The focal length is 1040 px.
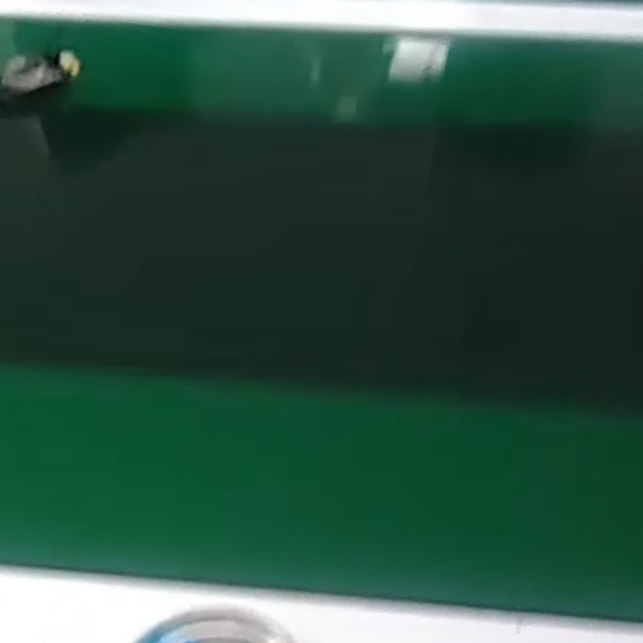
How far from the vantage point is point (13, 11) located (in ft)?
2.306

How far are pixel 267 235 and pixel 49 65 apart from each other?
193mm

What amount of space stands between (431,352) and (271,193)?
6.90 inches

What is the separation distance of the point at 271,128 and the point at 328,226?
3.42 inches

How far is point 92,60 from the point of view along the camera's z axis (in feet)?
2.417

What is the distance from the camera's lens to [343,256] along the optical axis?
0.701 metres

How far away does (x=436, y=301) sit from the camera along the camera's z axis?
2.126 feet

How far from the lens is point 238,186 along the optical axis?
0.750 metres

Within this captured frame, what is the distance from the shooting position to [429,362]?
0.653 meters

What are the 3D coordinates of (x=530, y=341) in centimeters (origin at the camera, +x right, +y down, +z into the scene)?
(12.0, 1.1, 60.0)

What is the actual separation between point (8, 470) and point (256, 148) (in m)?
0.545

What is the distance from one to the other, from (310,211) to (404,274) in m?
0.093

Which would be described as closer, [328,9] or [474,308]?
[474,308]

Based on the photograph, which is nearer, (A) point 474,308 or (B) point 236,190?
(A) point 474,308

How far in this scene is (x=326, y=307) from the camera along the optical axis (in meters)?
0.703

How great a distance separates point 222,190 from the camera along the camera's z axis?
756 millimetres

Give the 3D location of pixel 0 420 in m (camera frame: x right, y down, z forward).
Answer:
(-0.332, 0.101, 1.097)

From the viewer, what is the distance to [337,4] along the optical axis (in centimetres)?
69.7

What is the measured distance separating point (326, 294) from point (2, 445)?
54.1 cm

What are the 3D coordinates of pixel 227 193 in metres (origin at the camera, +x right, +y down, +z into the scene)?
(-0.068, -0.093, 0.754)
